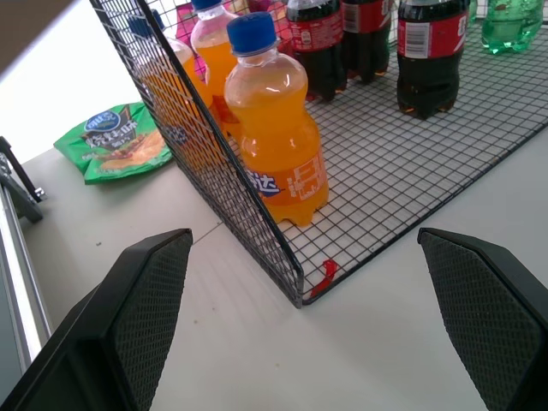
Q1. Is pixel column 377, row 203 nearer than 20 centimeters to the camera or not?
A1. nope

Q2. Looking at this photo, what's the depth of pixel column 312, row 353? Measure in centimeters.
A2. around 21 centimeters

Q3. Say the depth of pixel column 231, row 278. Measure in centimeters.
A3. around 26 centimeters

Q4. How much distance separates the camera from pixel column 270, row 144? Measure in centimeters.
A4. around 25 centimeters

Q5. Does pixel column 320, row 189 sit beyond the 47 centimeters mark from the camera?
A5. nope

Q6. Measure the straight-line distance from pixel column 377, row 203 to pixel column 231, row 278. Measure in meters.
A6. around 0.13 meters

